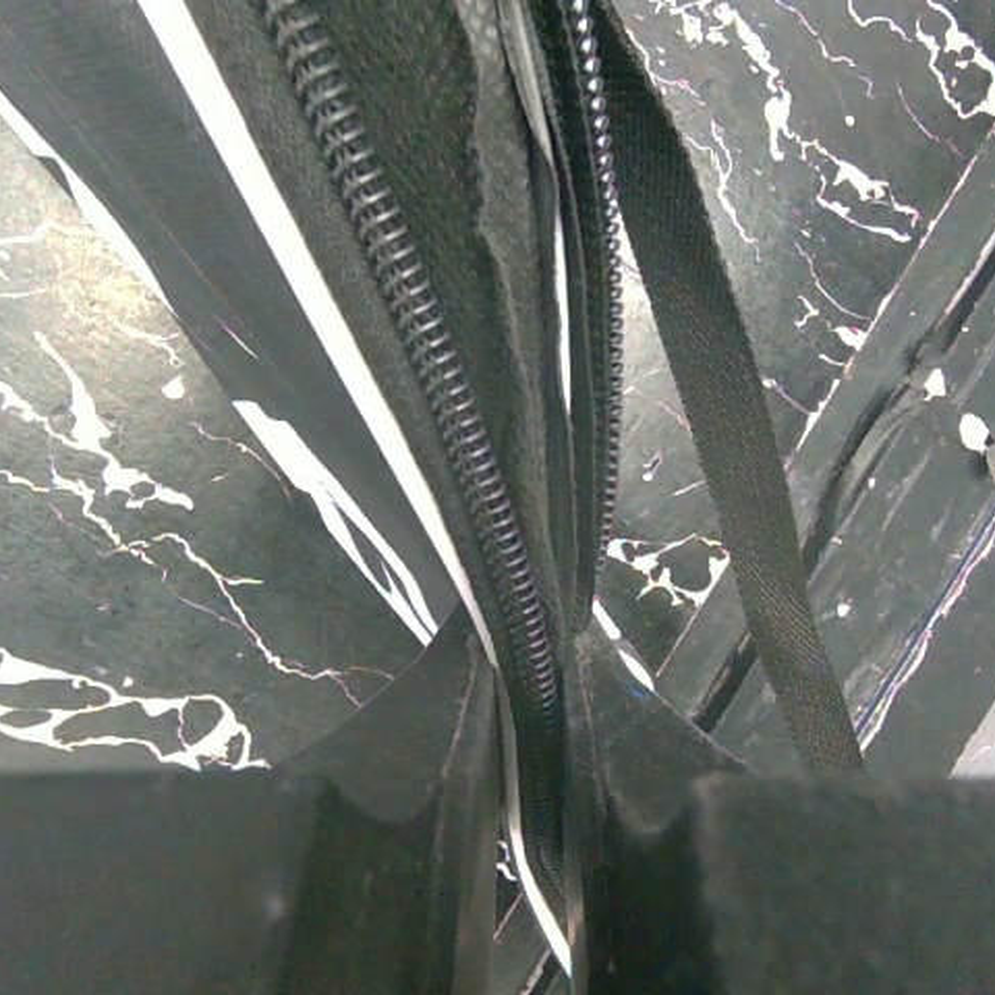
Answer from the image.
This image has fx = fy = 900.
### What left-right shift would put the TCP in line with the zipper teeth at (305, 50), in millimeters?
left: 16

